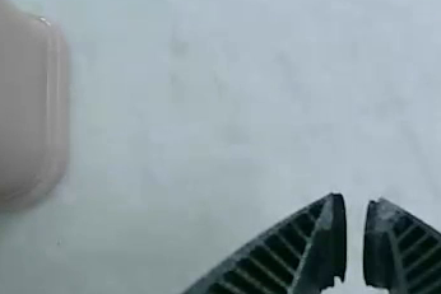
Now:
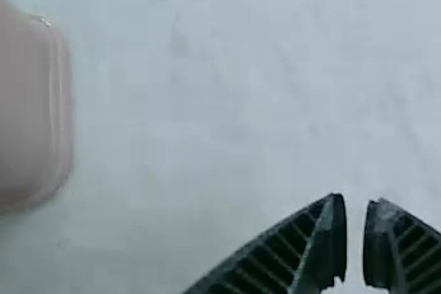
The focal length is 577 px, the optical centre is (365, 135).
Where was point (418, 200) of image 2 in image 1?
[418, 199]
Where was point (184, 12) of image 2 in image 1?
[182, 11]
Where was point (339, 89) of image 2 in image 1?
[338, 89]
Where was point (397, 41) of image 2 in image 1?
[395, 41]
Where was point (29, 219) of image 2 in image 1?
[27, 219]
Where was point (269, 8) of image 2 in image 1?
[268, 8]
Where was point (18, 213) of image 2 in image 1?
[16, 213]
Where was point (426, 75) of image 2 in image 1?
[424, 76]
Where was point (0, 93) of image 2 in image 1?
out of view
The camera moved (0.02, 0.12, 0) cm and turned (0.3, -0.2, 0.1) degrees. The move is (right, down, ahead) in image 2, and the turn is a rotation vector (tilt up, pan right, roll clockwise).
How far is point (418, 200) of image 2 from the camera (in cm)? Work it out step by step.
Same point in image 1: (418, 199)
Lens distortion: small
Without the rotation = (418, 199) rotated by (-0.3, 0.2, -0.1) degrees = (420, 202)
Parallax in x = 420 - 418 = 2 px, too small to triangulate
Estimated depth ≈ 19.9 cm
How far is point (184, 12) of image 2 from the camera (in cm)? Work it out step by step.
Same point in image 1: (182, 11)
Lens distortion: small
Without the rotation = (182, 11) rotated by (-0.3, 0.2, -0.1) degrees = (184, 15)
Parallax in y = 15 - 12 = 3 px, too small to triangulate
Estimated depth ≈ 21.7 cm
